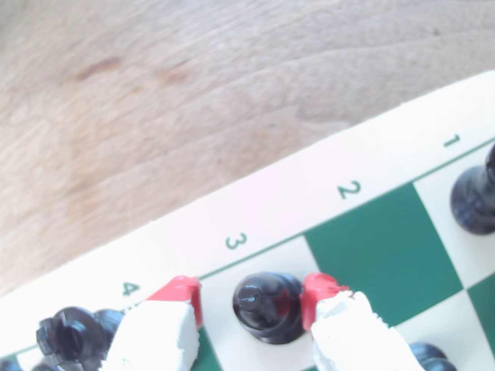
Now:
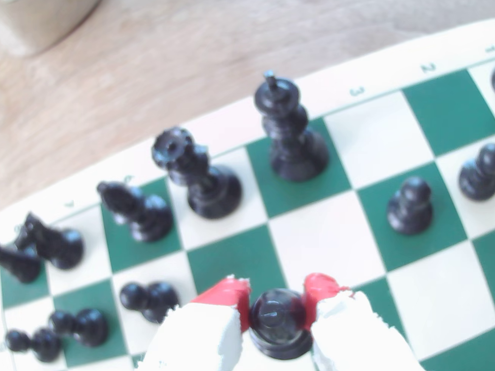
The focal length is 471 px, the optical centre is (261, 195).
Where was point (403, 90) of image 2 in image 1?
[307, 234]
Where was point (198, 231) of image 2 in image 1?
out of view
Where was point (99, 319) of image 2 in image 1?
out of view
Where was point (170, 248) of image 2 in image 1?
out of view
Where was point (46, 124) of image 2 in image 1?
out of view
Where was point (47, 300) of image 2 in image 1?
out of view
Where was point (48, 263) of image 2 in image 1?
out of view
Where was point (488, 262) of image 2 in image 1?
out of view
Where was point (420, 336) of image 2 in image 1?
out of view
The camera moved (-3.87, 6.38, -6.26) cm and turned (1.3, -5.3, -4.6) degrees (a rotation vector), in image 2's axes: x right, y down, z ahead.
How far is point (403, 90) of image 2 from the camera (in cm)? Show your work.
In image 1: (307, 234)
Lens distortion: too large to triangulate
Depth by eye ≈ 19.8 cm
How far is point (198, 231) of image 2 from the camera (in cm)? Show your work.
In image 1: out of view, so can't triangulate
Depth by eye ≈ 19.7 cm
